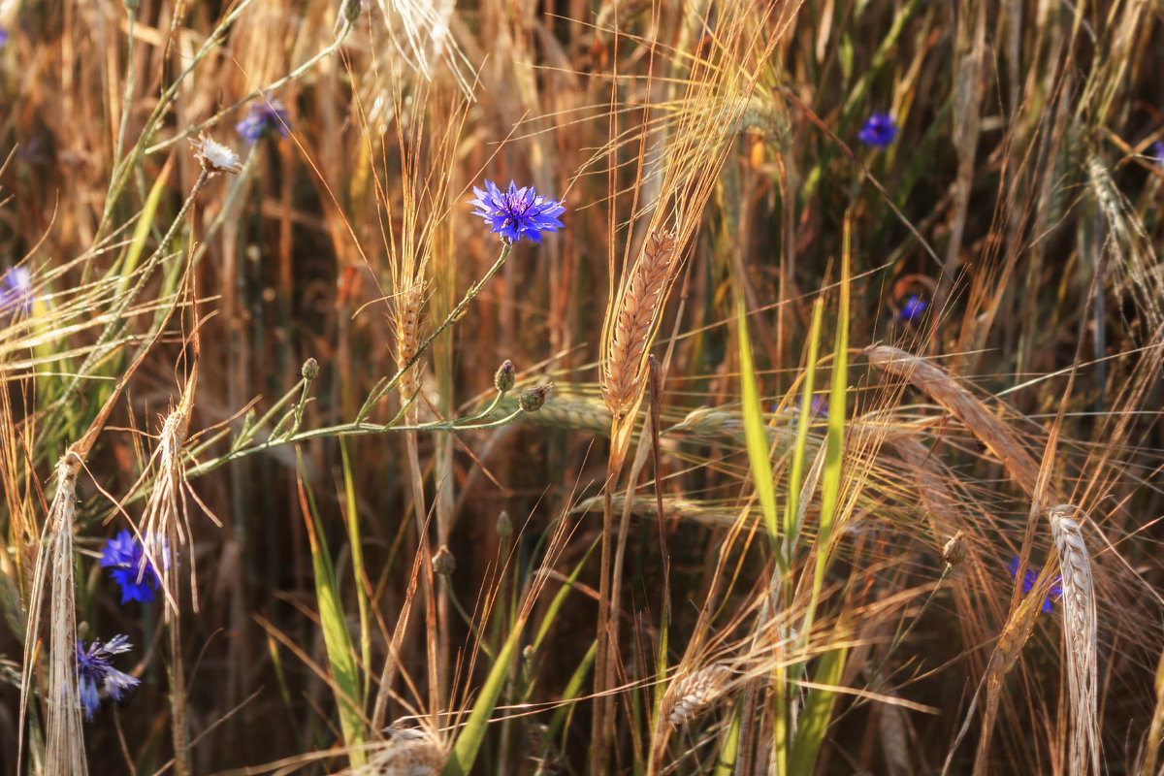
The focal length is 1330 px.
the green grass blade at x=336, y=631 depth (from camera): 54 centimeters
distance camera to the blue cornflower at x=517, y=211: 54 centimeters
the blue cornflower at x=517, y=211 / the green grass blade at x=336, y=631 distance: 19 centimeters
